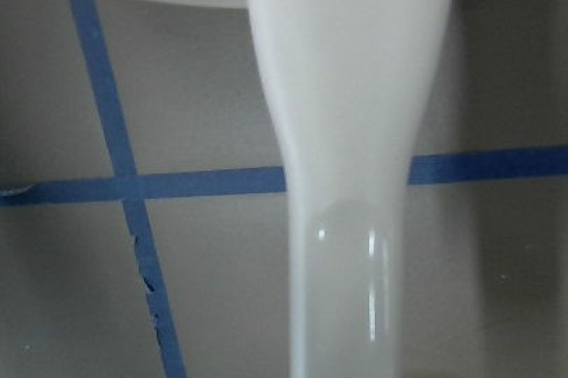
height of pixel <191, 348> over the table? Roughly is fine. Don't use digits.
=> zero millimetres
